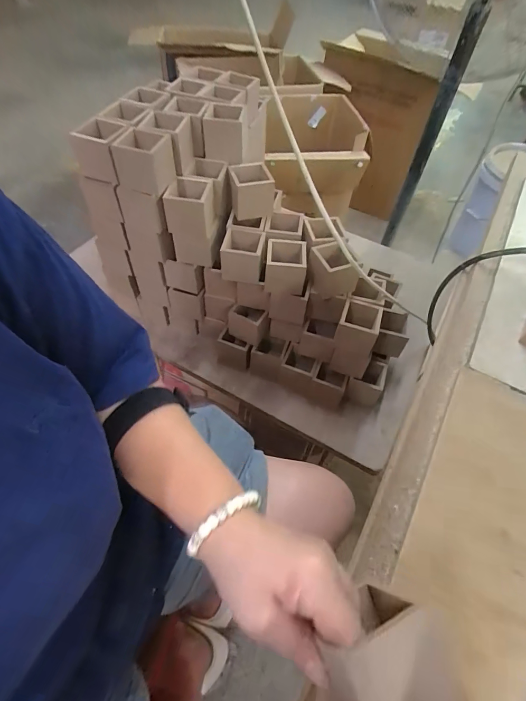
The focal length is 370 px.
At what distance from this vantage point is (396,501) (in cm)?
35.1

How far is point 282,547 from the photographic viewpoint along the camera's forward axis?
0.224m

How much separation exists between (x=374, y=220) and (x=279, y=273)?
4.626ft

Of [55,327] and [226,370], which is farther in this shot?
[226,370]

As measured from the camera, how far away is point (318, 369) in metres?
0.699

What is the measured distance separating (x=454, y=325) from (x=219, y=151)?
45.0 cm

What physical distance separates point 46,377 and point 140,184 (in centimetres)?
43.0

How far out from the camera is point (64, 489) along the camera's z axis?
0.197 meters

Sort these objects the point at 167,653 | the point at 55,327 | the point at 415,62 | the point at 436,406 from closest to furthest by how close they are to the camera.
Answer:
the point at 55,327 < the point at 436,406 < the point at 167,653 < the point at 415,62

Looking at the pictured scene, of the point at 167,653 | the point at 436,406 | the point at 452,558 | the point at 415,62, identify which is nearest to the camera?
the point at 452,558

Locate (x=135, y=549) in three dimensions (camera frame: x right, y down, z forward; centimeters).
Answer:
(-10.7, 16.7, 31.2)

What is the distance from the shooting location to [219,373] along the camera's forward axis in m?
0.723

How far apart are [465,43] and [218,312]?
26.59 inches

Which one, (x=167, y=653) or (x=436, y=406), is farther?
(x=167, y=653)

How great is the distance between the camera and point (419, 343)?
725 mm

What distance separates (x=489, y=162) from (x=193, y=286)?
1445mm

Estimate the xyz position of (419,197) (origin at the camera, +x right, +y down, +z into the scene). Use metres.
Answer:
(0.786, -0.770, 1.868)

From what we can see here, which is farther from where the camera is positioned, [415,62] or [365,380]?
[415,62]

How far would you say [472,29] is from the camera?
67.2 centimetres

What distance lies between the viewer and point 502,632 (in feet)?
0.944

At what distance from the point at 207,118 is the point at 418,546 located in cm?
63.7

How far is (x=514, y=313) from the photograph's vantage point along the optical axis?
1.558ft

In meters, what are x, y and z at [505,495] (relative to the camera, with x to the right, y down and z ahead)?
(0.231, 0.138, 0.353)
